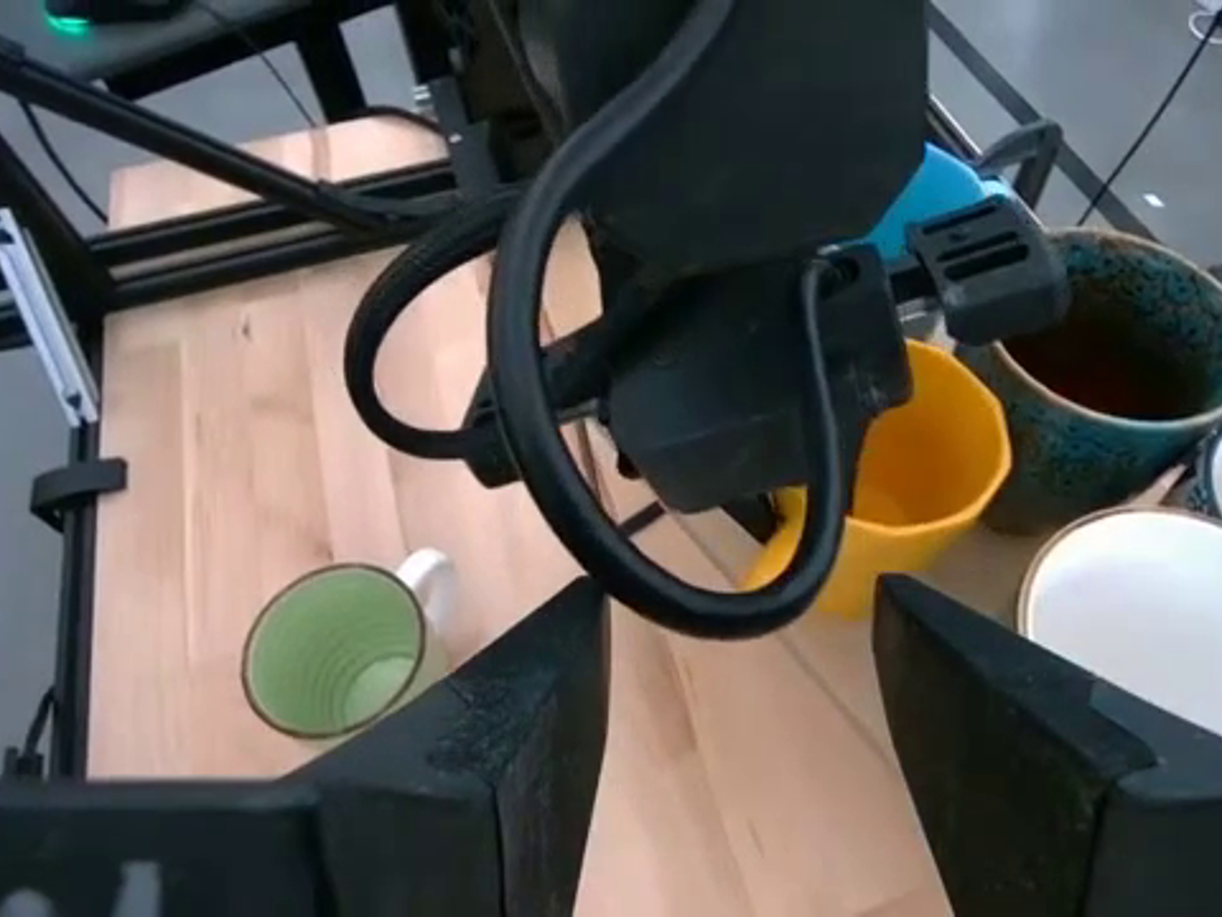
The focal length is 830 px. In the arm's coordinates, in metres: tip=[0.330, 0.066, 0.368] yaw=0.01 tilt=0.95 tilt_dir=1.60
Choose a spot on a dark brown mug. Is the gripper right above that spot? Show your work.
Dark brown mug: at (1129, 345)
Where the gripper would land: (717, 914)
Offset right in the picture ≈ 0.178 m
Offset up in the picture ≈ 0.194 m
Picture right, in the arm's axes = (cos(yaw), sin(yaw)) = (cos(0.01), sin(0.01)) = (1.000, 0.010)
Picture up, in the arm's axes = (-sin(yaw), cos(yaw)) = (-0.010, 1.000)
Move = offset right · picture right + offset up · picture up = 0.178 · (1.000, 0.010) + 0.194 · (-0.010, 1.000) = (0.176, 0.196) m
Goal = tip + move = (0.330, 0.066) + (0.176, 0.196) = (0.506, 0.262) m
Length of the move = √(0.176² + 0.196²) = 0.263 m
Lined up (within 0.02 m)? 0.263 ≥ 0.02, so no
